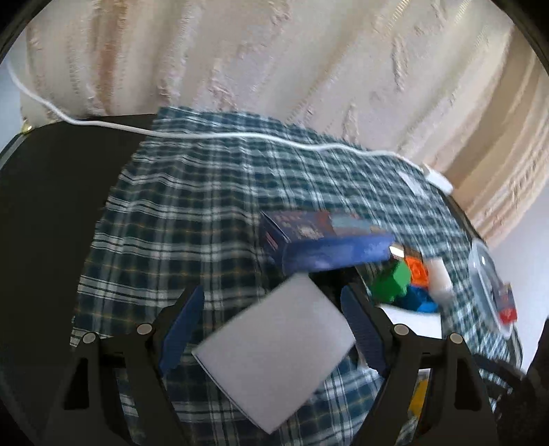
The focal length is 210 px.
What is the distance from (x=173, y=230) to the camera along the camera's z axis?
0.516 ft

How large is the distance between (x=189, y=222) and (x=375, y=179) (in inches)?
12.25

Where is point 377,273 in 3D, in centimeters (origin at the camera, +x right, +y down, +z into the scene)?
(10.5, 5.1, 19.6)

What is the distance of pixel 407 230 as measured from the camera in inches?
10.60

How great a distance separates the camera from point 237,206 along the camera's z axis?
0.193 metres

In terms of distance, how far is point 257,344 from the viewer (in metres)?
0.093

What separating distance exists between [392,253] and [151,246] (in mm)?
227

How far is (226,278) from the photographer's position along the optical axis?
0.474 feet

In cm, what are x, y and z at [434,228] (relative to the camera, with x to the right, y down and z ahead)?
(28.7, 0.7, 30.3)

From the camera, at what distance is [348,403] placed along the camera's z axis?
104 mm

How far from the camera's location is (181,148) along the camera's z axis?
229 mm

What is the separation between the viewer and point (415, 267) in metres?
0.191

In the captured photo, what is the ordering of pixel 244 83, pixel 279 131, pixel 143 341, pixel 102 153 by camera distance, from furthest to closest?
pixel 279 131
pixel 244 83
pixel 102 153
pixel 143 341

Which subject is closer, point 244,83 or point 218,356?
point 218,356

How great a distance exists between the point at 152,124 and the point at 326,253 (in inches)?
11.44

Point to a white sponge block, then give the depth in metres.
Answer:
(274,347), 0.096 metres

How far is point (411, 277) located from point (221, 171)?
0.229 metres

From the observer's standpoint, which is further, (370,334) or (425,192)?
(425,192)
